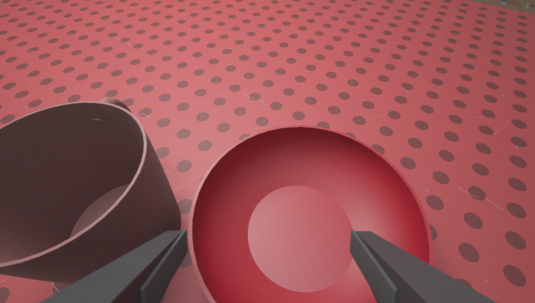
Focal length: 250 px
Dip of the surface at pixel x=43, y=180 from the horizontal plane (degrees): 86
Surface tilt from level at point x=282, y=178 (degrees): 30
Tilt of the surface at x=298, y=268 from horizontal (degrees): 0
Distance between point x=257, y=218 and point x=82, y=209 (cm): 12.5
